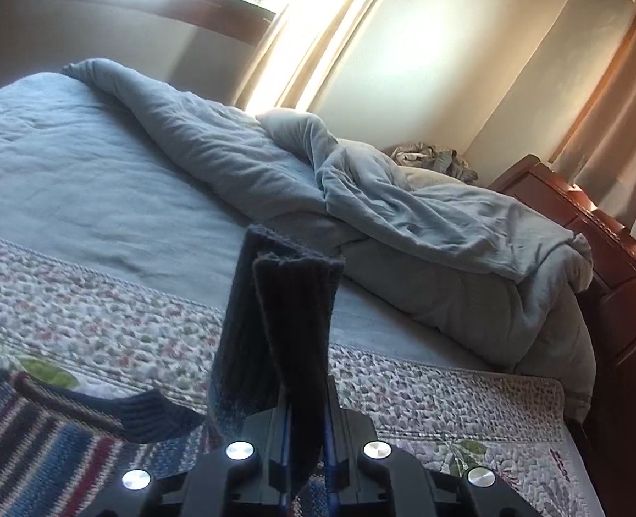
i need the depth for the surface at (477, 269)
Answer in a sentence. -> The depth of the surface at (477, 269) is 643mm.
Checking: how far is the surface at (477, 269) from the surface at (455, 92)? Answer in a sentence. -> The distance separating the surface at (477, 269) and the surface at (455, 92) is roughly 1496mm.
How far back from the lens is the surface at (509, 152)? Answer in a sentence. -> Seen from the camera, the surface at (509, 152) lies at a depth of 1554mm.
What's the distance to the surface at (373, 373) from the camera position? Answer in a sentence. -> In camera coordinates, the surface at (373, 373) has a depth of 484mm.
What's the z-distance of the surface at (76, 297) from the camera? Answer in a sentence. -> In this image, the depth of the surface at (76, 297) is roughly 349mm.
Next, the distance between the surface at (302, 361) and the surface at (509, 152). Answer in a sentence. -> The surface at (302, 361) and the surface at (509, 152) are 1899mm apart.
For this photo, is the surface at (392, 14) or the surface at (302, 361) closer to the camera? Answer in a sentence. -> When the surface at (392, 14) and the surface at (302, 361) are compared by distance to the camera, the closer is the surface at (302, 361).
